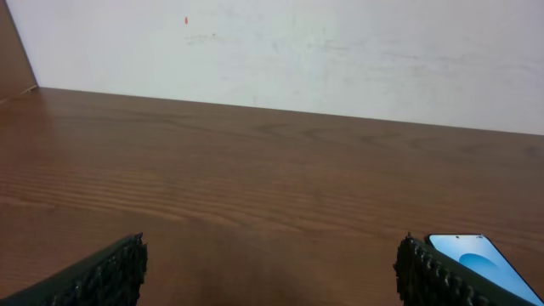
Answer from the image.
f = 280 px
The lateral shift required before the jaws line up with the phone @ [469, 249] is 0.218 metres right.
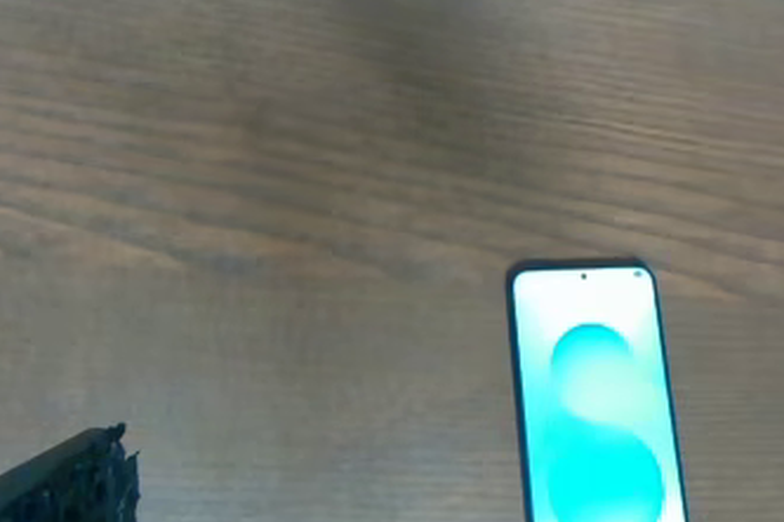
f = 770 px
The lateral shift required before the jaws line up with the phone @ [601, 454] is 0.052 metres right.
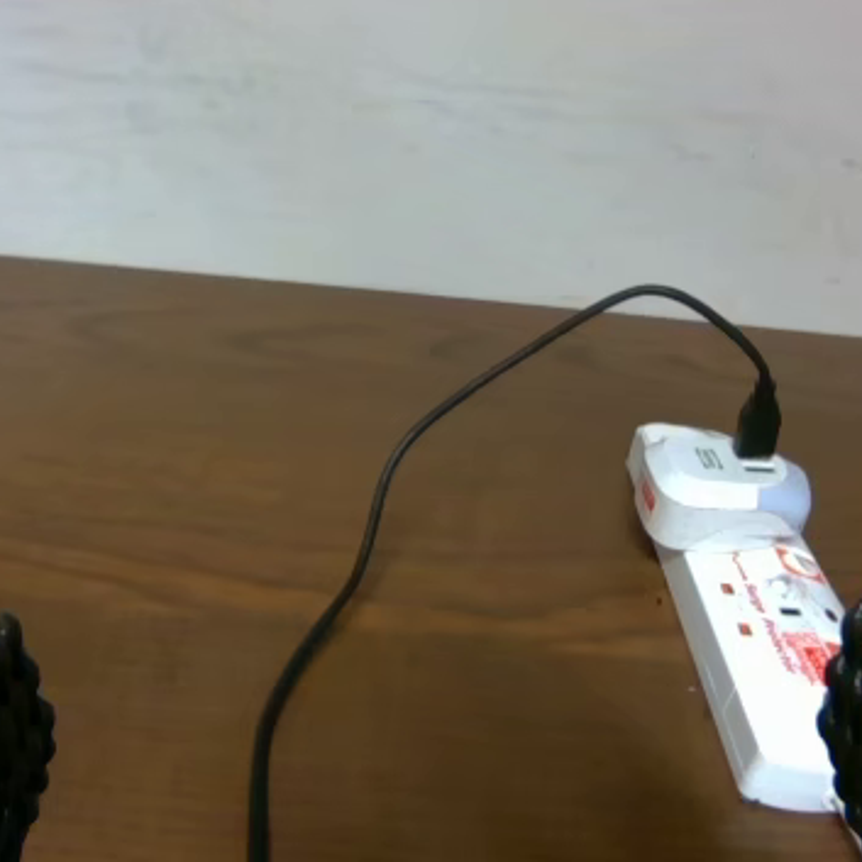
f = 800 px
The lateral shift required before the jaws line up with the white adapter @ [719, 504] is 0.123 metres right.
